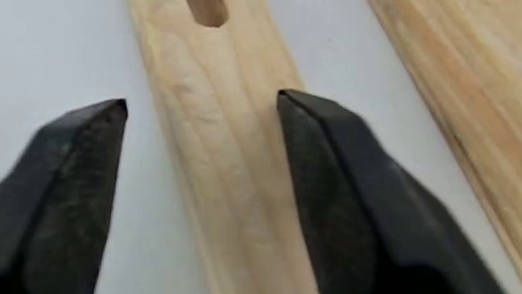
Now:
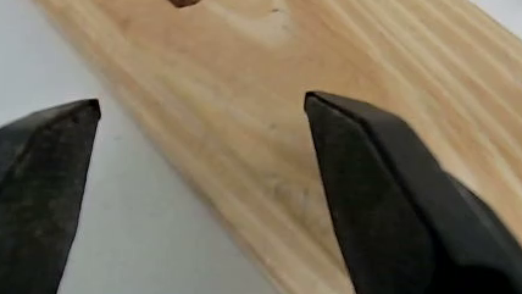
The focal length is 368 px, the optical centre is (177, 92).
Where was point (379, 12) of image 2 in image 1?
out of view
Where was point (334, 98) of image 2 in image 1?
on the gripper
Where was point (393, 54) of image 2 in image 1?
out of view
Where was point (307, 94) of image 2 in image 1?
on the gripper
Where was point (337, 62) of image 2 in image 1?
out of view
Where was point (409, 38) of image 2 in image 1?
out of view
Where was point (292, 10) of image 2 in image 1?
out of view
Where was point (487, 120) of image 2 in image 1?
out of view
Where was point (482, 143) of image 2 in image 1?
out of view
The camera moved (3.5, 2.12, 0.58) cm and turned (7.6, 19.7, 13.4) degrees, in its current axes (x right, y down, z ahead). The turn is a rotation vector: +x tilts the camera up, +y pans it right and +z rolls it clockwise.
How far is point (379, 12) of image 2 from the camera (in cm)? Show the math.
Same point in image 1: out of view, so can't triangulate
Estimated depth ≈ 15.4 cm
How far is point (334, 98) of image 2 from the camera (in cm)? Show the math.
Same point in image 1: it moves with the camera, so can't triangulate
Estimated depth ≈ 8.5 cm
